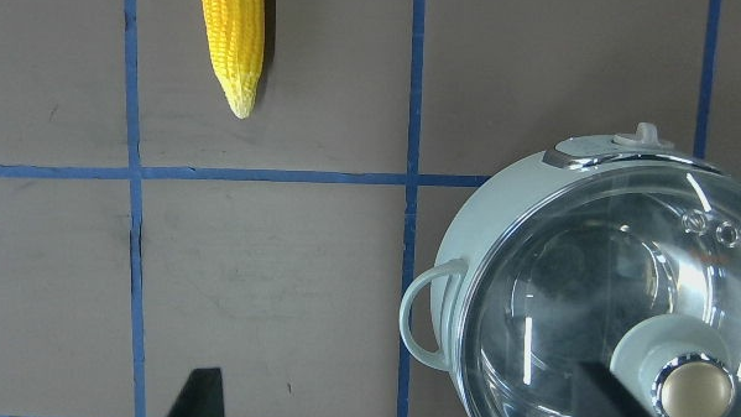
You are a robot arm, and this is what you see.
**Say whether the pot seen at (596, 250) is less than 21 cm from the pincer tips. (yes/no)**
no

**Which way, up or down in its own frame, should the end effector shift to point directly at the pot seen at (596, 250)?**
down

